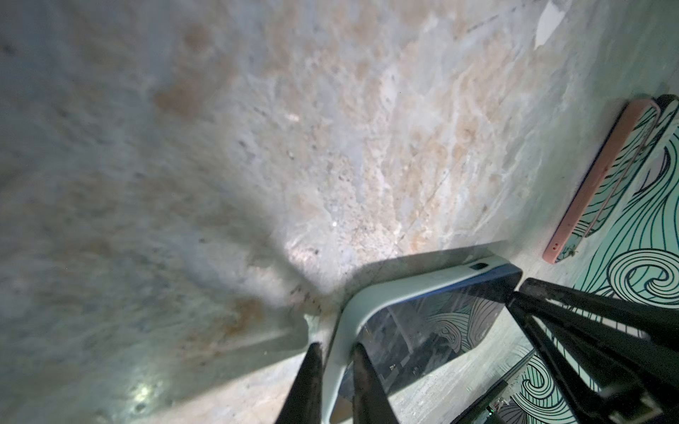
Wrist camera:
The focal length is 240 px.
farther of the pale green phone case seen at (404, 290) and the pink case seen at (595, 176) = The pink case
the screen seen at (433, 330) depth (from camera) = 5.1 inches
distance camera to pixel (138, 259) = 2.1 inches
